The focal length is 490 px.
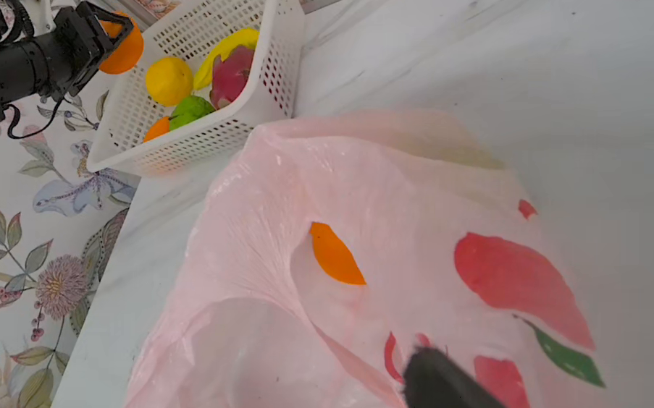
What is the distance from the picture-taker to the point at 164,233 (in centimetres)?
66.4

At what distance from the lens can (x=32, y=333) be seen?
70.0 centimetres

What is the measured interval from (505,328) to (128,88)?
0.673m

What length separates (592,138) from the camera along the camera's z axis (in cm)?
40.7

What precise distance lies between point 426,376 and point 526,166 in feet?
1.131

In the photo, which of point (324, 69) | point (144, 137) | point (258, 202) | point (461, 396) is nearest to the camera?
point (461, 396)

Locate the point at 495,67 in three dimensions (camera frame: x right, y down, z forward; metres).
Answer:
(0.135, -0.113, 0.471)

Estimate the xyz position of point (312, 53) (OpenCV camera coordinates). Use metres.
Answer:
(-0.019, -0.178, 0.626)

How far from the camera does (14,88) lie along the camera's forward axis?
0.397 metres

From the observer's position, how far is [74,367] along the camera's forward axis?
0.663m

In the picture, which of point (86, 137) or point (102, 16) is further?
point (86, 137)

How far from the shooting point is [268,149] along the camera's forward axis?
12.20 inches

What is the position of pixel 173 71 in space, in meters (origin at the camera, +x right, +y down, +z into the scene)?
(-0.235, -0.190, 0.717)

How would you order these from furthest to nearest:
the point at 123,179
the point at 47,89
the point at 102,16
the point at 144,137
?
the point at 123,179 > the point at 144,137 > the point at 102,16 > the point at 47,89

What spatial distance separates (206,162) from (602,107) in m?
0.425

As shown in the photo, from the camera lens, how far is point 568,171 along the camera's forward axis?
1.337 ft

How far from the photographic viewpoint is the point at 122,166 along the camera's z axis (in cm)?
63.5

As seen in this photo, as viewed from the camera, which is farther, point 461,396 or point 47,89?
point 47,89

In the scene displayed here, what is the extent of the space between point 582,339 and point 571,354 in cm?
1.1

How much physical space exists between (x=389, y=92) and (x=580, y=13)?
159mm

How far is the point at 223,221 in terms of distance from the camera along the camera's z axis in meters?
0.320

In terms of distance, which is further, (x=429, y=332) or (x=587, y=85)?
(x=587, y=85)

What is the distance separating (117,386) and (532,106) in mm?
516
